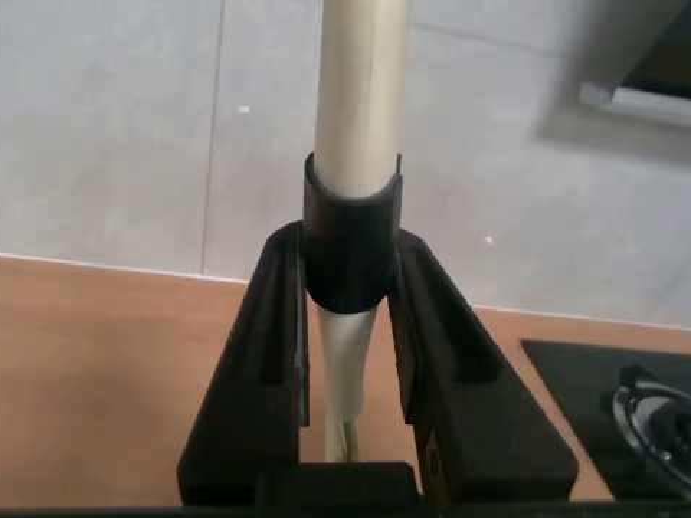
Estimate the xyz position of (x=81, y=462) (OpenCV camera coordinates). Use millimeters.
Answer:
(-251, 194, 423)

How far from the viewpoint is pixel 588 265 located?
879 mm

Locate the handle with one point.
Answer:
[356,101]

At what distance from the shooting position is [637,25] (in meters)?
0.62

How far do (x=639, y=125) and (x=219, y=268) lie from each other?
2.190 ft

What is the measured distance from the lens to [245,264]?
0.74 meters

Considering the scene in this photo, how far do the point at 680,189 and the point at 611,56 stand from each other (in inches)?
11.80

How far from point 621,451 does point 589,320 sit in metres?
0.38

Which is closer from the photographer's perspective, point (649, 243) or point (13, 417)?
point (13, 417)

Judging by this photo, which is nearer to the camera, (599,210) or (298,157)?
(298,157)

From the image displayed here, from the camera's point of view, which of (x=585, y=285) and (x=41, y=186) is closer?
(x=41, y=186)

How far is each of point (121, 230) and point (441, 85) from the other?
0.51m

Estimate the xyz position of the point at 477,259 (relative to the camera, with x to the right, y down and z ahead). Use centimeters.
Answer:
(22.6, 0.0, 82.6)

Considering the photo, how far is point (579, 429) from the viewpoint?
61.7 centimetres

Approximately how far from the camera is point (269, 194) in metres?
0.69

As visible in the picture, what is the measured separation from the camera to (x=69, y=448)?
431 millimetres

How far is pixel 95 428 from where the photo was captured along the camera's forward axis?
0.46m

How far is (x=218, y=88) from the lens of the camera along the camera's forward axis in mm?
590
